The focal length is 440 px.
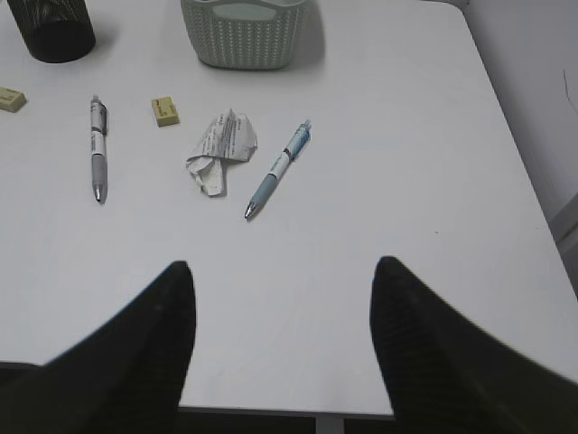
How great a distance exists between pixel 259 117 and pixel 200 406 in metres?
0.296

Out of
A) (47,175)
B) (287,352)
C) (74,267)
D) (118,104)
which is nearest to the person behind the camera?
(287,352)

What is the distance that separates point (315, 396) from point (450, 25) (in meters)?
0.540

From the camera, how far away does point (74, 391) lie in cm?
6.5

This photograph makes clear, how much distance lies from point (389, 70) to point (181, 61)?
10.15 inches

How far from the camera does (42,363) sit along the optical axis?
0.320 metres

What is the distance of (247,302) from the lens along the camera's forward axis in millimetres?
357

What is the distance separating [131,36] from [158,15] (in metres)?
0.056

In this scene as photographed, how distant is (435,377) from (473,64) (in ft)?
1.915

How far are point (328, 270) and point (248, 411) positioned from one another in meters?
0.127

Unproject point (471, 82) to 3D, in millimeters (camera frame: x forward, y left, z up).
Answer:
(557, -226, 147)

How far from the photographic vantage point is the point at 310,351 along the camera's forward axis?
1.108 feet

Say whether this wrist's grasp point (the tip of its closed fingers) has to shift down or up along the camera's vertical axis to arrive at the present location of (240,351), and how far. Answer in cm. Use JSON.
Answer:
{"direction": "down", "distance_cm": 8.8}

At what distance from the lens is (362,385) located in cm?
32.6

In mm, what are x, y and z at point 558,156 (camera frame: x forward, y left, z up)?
(469, -281, 45)

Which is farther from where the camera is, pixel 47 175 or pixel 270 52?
pixel 270 52

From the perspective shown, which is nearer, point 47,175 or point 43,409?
point 43,409

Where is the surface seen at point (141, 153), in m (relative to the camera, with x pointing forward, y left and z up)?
(0.446, 0.149, 0.047)

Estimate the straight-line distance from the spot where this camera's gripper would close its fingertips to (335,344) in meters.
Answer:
0.240

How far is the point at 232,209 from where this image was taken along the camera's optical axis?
41.2 centimetres

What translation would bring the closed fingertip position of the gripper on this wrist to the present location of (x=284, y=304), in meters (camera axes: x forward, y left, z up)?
(0.238, 0.003, -0.059)

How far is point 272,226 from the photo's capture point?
40.4 cm

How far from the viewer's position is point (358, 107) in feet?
1.686

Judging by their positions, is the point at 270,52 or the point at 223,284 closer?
the point at 223,284

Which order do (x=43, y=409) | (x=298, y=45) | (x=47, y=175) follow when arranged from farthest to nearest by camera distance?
1. (x=298, y=45)
2. (x=47, y=175)
3. (x=43, y=409)

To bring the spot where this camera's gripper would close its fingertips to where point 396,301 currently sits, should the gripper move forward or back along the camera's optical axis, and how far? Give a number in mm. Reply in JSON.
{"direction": "back", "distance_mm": 22}

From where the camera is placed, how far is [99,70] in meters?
0.516
